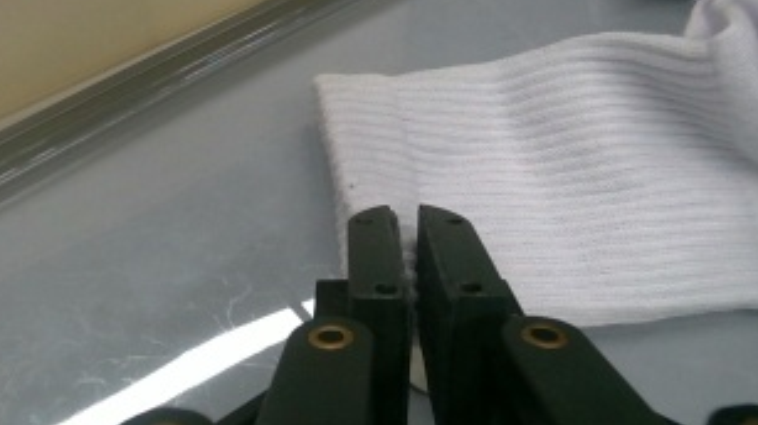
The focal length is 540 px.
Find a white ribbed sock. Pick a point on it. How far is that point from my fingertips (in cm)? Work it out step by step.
Where the fingertips would meet: pixel (394, 258), depth ~ 11.4 cm
White ribbed sock: pixel (648, 161), depth ~ 11.0 cm
Forward = object depth - fingertip depth = 11.0 - 11.4 = -0.4 cm
Right of the fingertips ~ 5.2 cm
Down from the fingertips ~ -2.0 cm
Total distance = sqrt(forward**2 + right**2 + down**2) = sqrt((-0.4)**2 + 5.2**2 + (-2.0)**2) = 5.6 cm
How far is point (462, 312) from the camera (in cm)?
7.0
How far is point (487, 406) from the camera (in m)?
0.071
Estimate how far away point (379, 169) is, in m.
0.112
